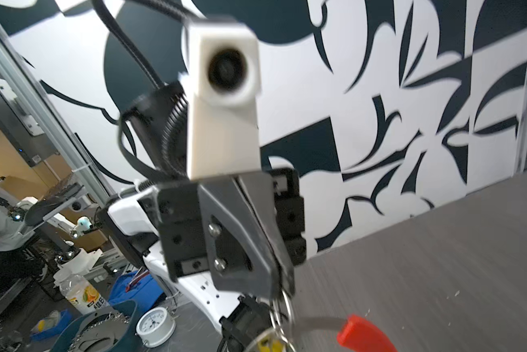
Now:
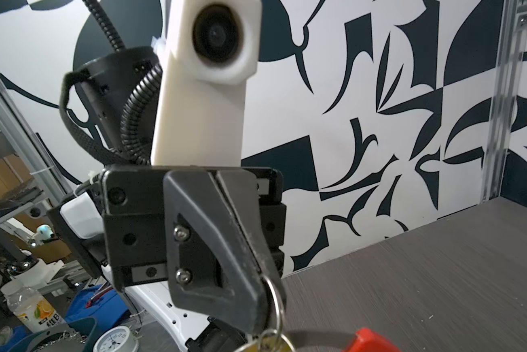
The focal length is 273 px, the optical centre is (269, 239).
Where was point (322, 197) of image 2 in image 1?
[345, 178]
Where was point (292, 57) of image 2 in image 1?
[311, 37]
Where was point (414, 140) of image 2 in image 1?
[441, 113]
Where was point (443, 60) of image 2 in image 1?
[473, 24]
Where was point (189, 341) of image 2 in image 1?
[222, 319]
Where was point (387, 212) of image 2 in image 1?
[412, 190]
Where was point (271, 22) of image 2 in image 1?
[290, 6]
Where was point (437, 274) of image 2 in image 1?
[464, 251]
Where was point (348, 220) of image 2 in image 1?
[371, 199]
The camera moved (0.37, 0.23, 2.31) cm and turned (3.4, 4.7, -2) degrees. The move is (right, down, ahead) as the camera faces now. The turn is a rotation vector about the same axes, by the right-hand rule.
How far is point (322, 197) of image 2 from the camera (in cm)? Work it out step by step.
Same point in image 1: (345, 178)
Lens distortion: small
With the camera's turn undone = (345, 178) rotated by (-3.4, -4.7, 2) degrees = (322, 198)
Disparity in y = 198 - 197 = 1 px, too small to triangulate
Estimated depth ≈ 70.9 cm
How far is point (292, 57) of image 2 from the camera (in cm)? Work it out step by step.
Same point in image 1: (311, 37)
Lens distortion: small, but non-square pixels can throw off triangulation
Estimated depth ≈ 55.4 cm
